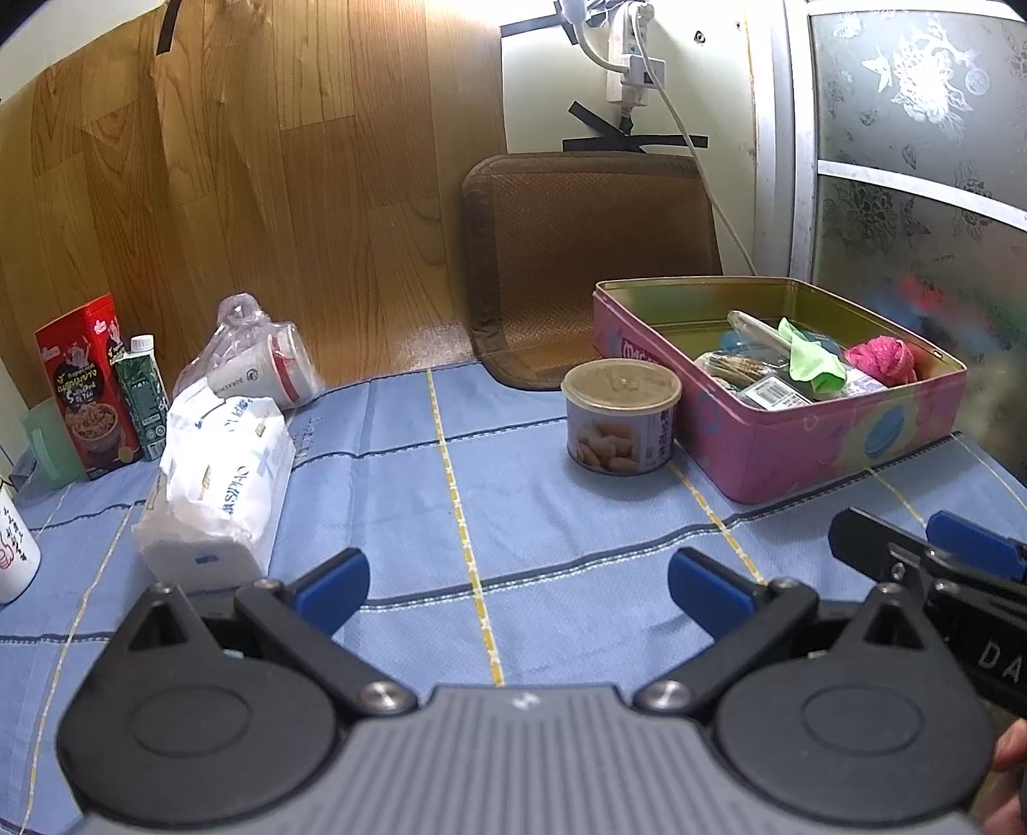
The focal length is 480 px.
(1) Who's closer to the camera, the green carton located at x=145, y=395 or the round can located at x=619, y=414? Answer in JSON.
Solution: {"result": "round can"}
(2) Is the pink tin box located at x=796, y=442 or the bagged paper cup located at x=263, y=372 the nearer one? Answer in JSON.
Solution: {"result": "pink tin box"}
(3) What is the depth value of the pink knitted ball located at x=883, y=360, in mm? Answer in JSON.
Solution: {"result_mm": 359}
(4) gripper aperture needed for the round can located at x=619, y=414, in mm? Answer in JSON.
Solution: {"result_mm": 71}
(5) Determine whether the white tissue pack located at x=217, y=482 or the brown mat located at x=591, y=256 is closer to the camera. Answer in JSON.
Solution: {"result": "white tissue pack"}
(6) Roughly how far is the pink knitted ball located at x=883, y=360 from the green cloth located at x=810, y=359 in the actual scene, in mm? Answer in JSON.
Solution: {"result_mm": 123}
